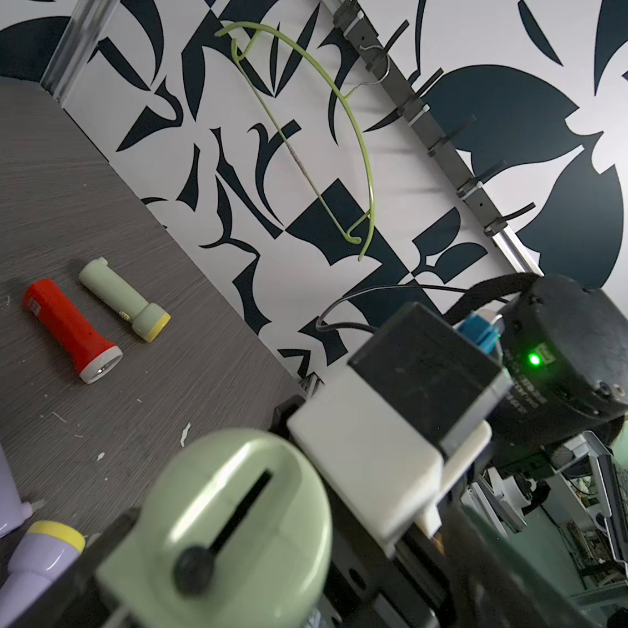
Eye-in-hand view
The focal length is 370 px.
The red flashlight at (95, 352) lies ahead of the gripper tips, along the gripper axis, by 288mm.
The lateral move that lines the hand up with the red flashlight at (95, 352) is 217mm left.
